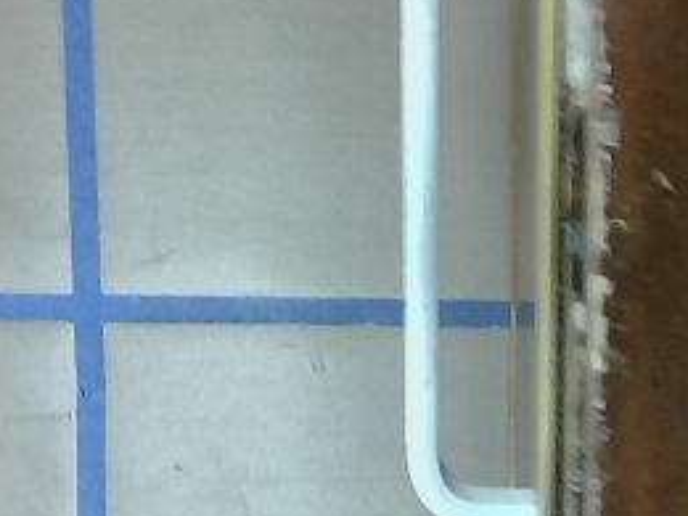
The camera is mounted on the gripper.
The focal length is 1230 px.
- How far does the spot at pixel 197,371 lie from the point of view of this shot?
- 44.2 cm
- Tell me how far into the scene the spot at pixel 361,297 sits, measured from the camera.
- 43.6 cm
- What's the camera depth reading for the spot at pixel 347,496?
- 44.7 cm
